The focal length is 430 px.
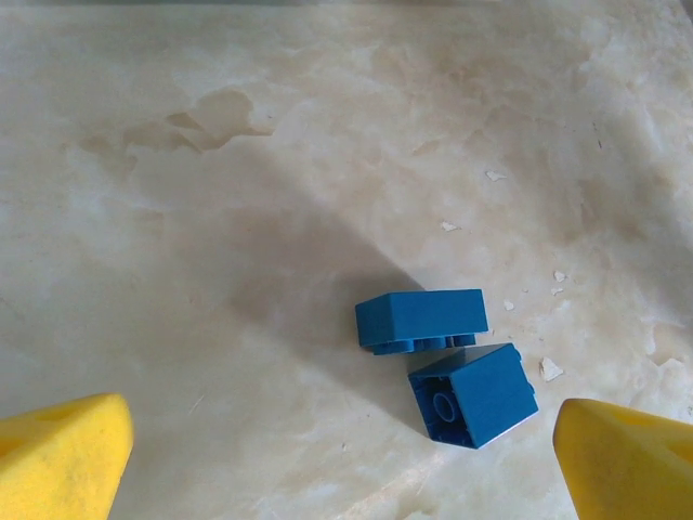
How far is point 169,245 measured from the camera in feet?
0.565

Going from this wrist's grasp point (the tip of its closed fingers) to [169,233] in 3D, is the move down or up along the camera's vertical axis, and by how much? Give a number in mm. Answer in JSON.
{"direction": "up", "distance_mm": 47}

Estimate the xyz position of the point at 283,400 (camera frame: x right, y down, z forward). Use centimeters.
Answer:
(-2.3, 5.6, 17.4)

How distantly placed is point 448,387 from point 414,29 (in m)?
0.212

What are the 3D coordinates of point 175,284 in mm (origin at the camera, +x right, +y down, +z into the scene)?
(-65, 8, 169)

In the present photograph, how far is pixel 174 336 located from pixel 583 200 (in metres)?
0.265

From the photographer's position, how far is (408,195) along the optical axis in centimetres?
22.6

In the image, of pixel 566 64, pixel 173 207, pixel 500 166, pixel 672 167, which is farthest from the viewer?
pixel 672 167

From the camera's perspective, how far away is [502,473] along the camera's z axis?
0.205m

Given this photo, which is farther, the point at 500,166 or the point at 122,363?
the point at 500,166

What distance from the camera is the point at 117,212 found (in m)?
0.167

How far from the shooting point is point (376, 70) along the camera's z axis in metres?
0.240

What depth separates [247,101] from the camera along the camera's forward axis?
20.3 centimetres

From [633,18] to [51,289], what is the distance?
0.486 m

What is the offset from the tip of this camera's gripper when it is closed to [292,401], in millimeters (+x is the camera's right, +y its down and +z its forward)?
(-20, 23, 82)

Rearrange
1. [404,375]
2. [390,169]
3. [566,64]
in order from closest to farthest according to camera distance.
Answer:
1. [404,375]
2. [390,169]
3. [566,64]

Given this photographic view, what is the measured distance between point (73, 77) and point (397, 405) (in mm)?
197

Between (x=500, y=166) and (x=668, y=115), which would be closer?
(x=500, y=166)

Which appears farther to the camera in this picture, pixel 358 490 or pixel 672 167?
pixel 672 167

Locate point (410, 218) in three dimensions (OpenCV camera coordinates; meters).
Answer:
(0.037, -0.024, 0.223)

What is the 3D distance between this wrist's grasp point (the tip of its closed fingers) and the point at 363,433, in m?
0.098

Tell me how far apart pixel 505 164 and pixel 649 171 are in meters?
0.149

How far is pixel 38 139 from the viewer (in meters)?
0.163

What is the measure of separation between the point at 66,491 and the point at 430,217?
0.194 meters

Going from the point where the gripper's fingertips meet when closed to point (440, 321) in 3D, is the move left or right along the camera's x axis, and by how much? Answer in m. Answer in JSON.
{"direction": "right", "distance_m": 0.041}

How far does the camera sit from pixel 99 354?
153 mm

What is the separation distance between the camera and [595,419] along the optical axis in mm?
81
